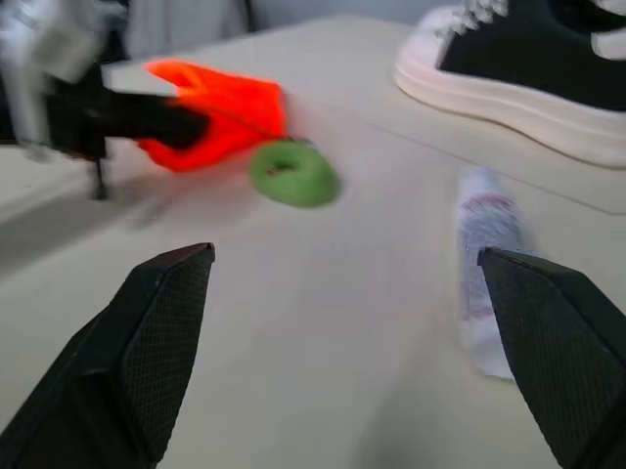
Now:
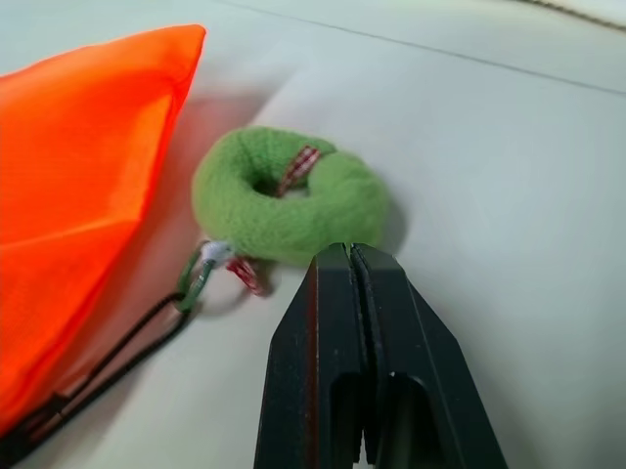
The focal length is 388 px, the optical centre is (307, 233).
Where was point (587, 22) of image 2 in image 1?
[537, 143]
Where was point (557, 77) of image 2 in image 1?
[506, 175]
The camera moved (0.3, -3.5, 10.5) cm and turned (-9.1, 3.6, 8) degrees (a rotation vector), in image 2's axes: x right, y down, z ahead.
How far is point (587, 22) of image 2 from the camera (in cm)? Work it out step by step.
Match in image 1: (537, 143)
Lens distortion: small
With the camera's turn undone = (537, 143) rotated by (9.1, -3.6, -8) degrees = (498, 49)
Disparity in x = 498 - 587 = -89 px
Pixels from centre = 498 - 307 = 191 px
Depth = (focal length * move right - pixels from centre * move ahead) / disparity = (388 * 0.3 - 191 * 10.5) / (-89) = (116.4 - 2005.5) / (-89) = -1889.1 / (-89) = 21.2 cm
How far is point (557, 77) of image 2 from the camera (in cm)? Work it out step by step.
Match in image 1: (506, 175)
Lens distortion: small
With the camera's turn undone = (506, 175) rotated by (9.1, -3.6, -8) degrees = (469, 86)
Disparity in x = 469 - 557 = -88 px
Pixels from centre = 469 - 307 = 162 px
Depth = (focal length * move right - pixels from centre * move ahead) / disparity = (388 * 0.3 - 162 * 10.5) / (-88) = (116.4 - 1701) / (-88) = -1584.6 / (-88) = 18.0 cm
